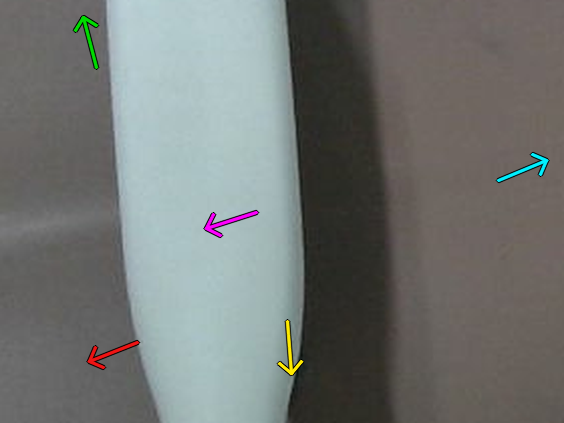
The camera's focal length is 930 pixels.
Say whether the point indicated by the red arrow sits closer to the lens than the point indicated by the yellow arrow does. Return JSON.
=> {"answer": false}
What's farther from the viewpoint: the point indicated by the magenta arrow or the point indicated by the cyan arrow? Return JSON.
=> {"answer": "point indicated by the cyan arrow"}
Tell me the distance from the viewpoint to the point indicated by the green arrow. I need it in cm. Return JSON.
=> {"answer_cm": 28.6}
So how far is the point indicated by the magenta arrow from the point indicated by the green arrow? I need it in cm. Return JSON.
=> {"answer_cm": 10.8}
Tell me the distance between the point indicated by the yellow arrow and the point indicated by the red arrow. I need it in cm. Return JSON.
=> {"answer_cm": 8.0}
